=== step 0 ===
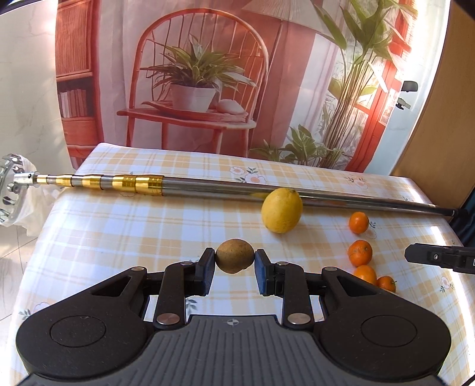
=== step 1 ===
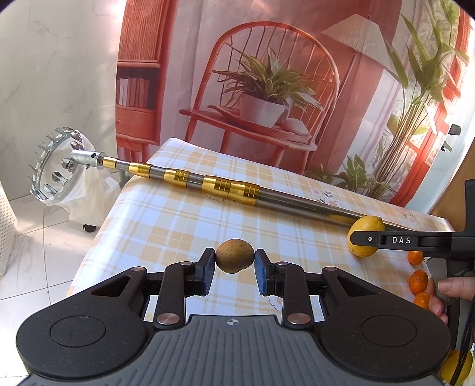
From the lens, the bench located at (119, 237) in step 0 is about 25.3 cm away.
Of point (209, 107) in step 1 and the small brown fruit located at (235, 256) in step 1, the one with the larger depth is point (209, 107) in step 1.
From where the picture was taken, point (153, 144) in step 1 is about 76.1 cm away.
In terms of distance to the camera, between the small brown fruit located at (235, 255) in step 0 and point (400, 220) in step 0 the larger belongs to point (400, 220) in step 0.
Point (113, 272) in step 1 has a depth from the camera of 19.2 cm.
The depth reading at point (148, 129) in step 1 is 72.5 cm.
